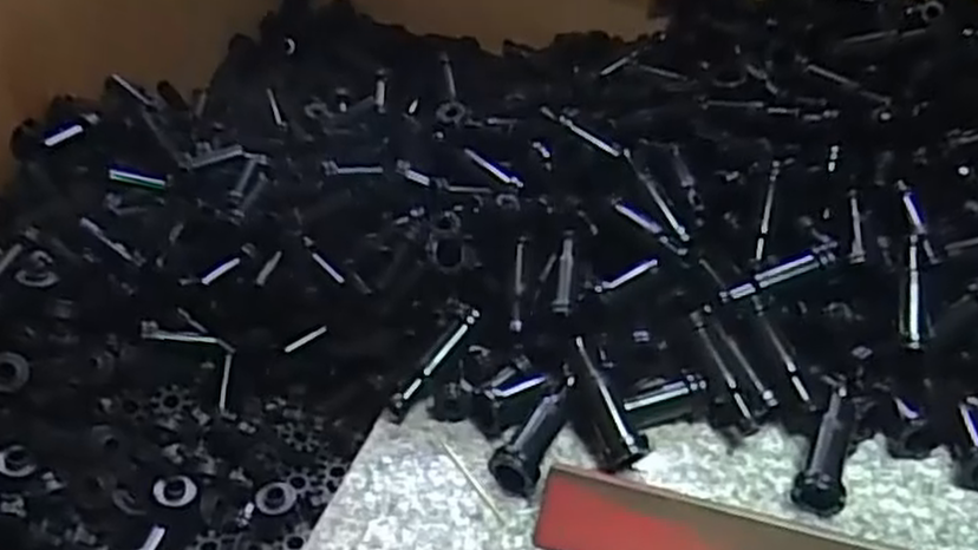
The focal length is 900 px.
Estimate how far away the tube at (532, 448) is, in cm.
43.3
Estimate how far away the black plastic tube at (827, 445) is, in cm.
43.4
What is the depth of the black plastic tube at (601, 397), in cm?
44.8
